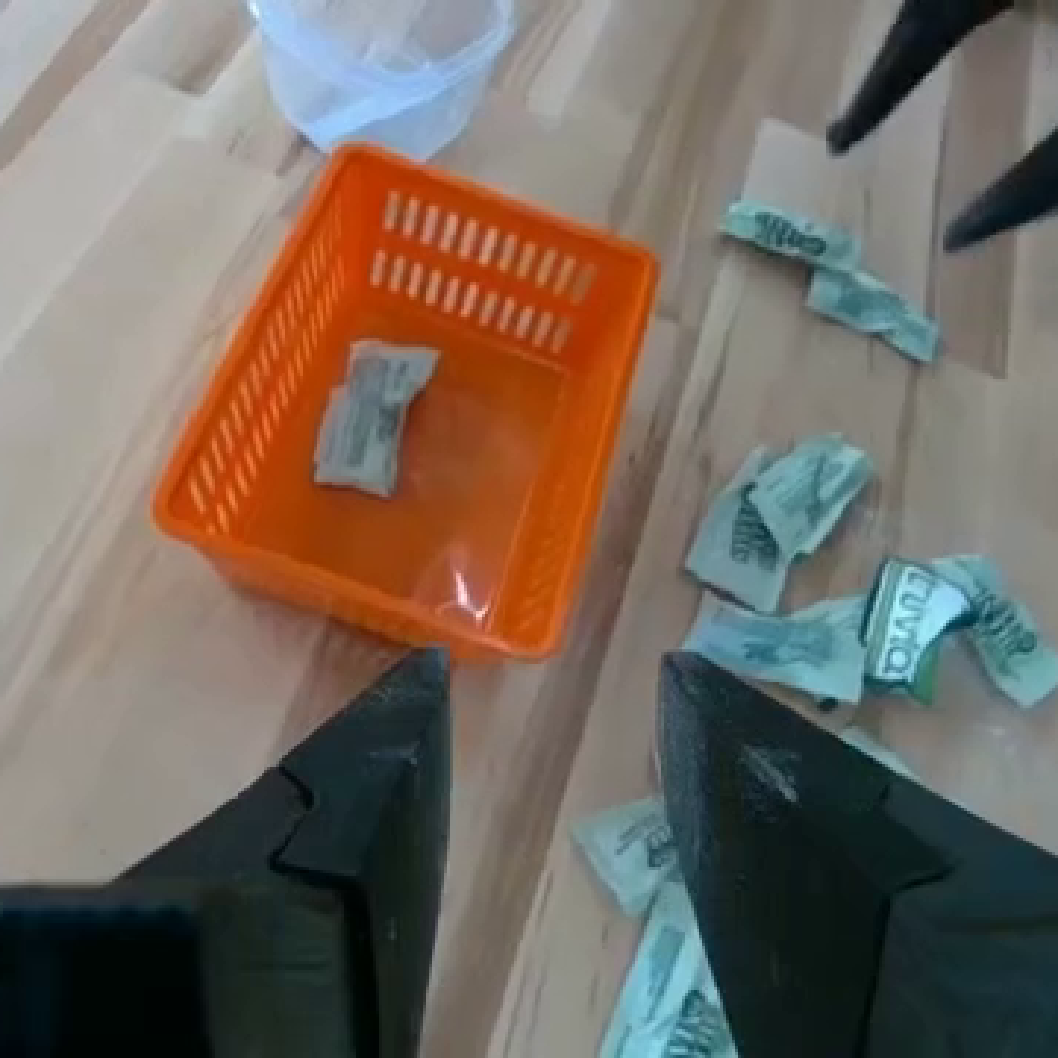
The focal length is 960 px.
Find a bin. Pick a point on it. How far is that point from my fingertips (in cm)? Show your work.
Where the fingertips would meet: at (568, 706), depth ~ 11.0 cm
Bin: at (239, 483), depth ~ 29.4 cm
Forward = object depth - fingertip depth = 29.4 - 11.0 = 18.4 cm
Right of the fingertips ~ -8.4 cm
Down from the fingertips ~ -3.7 cm
Straight-line distance = sqrt(forward**2 + right**2 + down**2) = sqrt(18.4**2 + (-8.4)**2 + (-3.7)**2) = 20.6 cm
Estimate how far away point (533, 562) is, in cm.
29.4
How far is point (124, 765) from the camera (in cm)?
26.7
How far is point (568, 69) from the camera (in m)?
0.43
